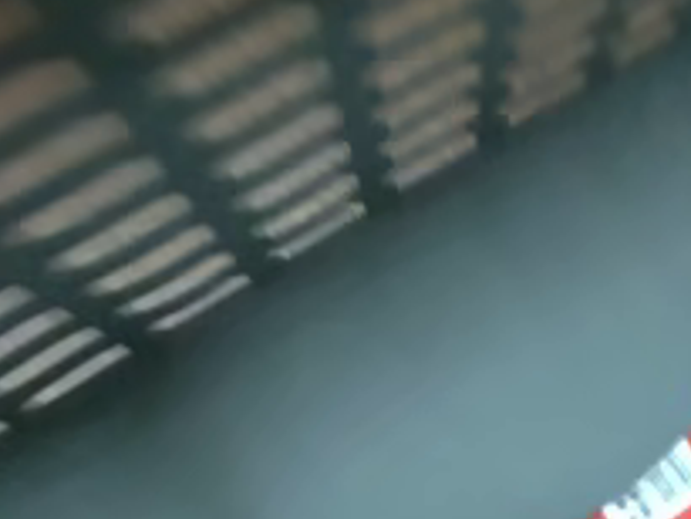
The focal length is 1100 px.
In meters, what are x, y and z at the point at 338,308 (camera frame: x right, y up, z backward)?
(-0.001, -0.014, -0.313)

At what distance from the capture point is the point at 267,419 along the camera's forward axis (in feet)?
1.03

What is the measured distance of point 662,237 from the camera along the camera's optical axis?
1.021ft

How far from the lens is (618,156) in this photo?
0.31 meters

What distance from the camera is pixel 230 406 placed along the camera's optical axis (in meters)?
0.31

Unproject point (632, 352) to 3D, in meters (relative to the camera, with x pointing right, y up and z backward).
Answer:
(0.083, -0.027, -0.310)

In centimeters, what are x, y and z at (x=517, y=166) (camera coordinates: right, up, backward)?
(4.9, 2.6, -31.0)

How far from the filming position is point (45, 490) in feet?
1.03

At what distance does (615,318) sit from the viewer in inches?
12.28

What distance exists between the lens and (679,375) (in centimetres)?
30.8

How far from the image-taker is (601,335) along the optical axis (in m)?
0.31

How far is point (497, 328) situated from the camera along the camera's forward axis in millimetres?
313
